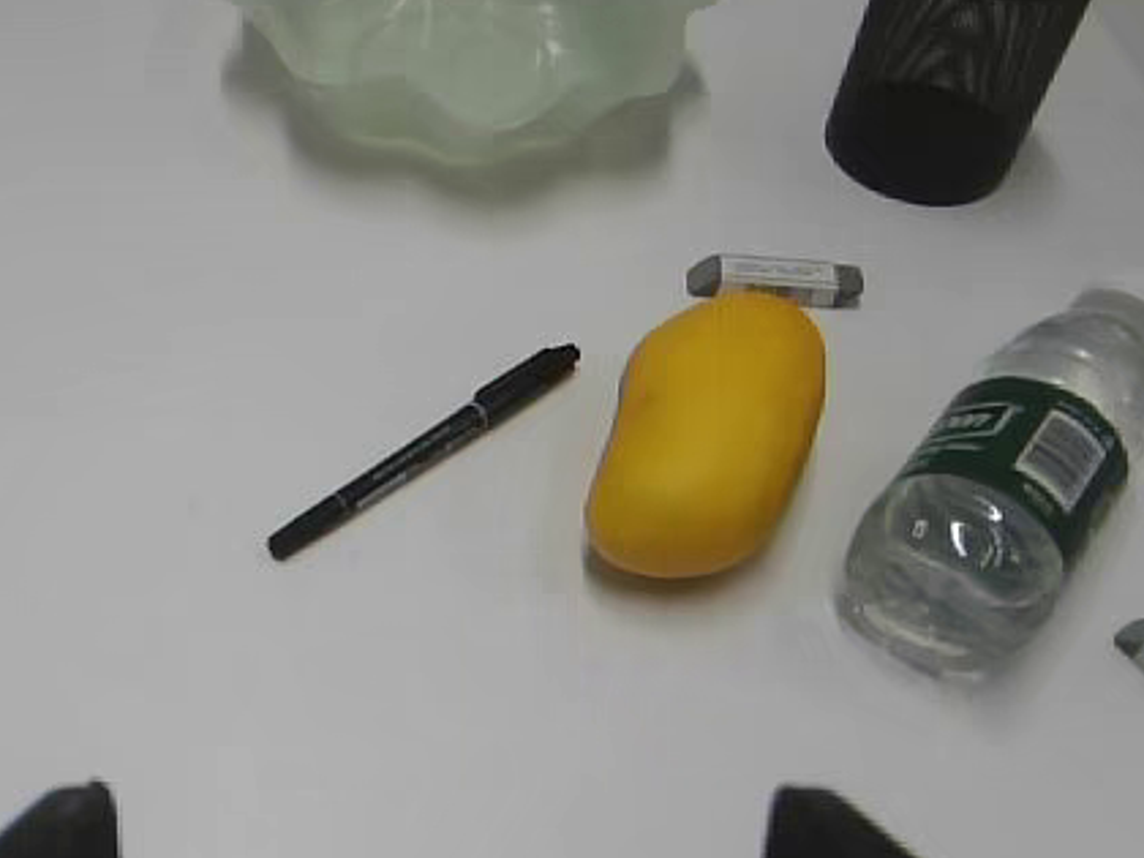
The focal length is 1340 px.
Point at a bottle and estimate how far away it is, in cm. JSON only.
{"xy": [965, 546], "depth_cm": 39.0}
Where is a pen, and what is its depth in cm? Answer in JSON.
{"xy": [529, 379], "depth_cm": 47.7}
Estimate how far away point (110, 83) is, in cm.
59.0
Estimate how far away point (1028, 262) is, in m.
0.543
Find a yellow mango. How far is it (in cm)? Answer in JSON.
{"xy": [723, 382], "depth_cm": 41.8}
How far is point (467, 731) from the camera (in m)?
0.399
